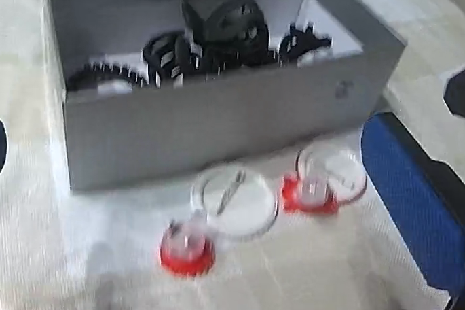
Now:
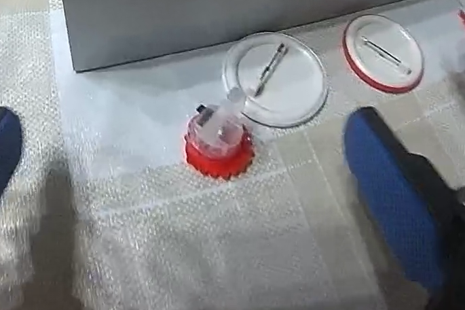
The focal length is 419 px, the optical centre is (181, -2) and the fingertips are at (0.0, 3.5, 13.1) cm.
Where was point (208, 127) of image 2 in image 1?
[177, 239]
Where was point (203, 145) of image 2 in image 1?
[174, 252]
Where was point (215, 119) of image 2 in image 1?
[183, 233]
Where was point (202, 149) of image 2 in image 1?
[173, 255]
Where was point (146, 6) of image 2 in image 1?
[129, 148]
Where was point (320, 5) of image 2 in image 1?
[274, 138]
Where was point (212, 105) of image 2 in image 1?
[181, 222]
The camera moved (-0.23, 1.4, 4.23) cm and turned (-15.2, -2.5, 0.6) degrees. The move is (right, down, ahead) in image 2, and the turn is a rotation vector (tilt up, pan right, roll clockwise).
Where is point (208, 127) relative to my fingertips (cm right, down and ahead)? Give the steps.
Same point in image 1: (177, 239)
Lens distortion: too large to triangulate
Depth ≈ 12.9 cm
Right of the camera = (x - centre x) · depth / focal length = (208 - 181) · 12.9 / 419 = 0.8 cm
Down from the camera = (y - centre y) · depth / focal length = (127 - (-2)) · 12.9 / 419 = 4.0 cm
Offset = (right, down, depth) - fingertips = (0.8, 4.0, 12.9) - (0.0, 3.5, 13.1) = (0.8, 0.5, -0.2) cm
Between the fingers? yes
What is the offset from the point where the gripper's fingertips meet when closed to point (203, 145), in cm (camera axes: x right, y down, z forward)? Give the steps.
Same point in image 1: (174, 252)
Lens distortion: too large to triangulate
Depth ≈ 12.6 cm
Right of the camera ≈ 0.7 cm
Down from the camera ≈ 4.6 cm
Offset = (right, down, depth) - fingertips = (0.7, 4.6, 12.6) - (0.0, 3.5, 13.1) = (0.7, 1.1, -0.5) cm
Between the fingers? yes
